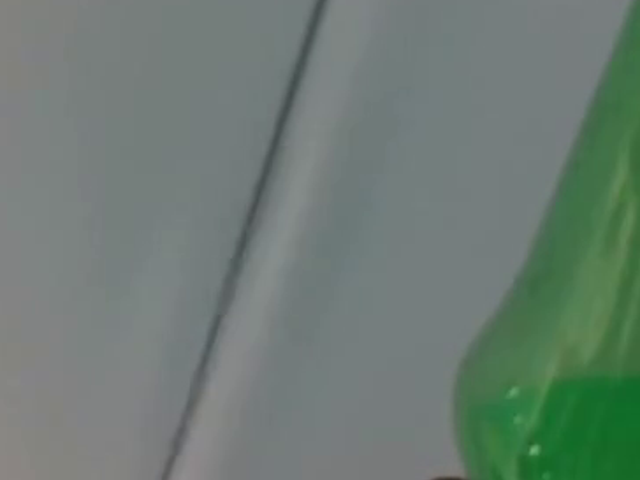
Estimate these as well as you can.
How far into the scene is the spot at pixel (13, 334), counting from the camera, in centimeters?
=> 42.7
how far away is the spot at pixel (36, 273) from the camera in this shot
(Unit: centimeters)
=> 41.4
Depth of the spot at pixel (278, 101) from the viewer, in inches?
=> 13.8
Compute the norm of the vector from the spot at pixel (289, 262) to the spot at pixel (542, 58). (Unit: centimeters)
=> 11.0
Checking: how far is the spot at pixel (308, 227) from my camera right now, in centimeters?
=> 35.8
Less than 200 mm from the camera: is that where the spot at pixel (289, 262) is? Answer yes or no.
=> No
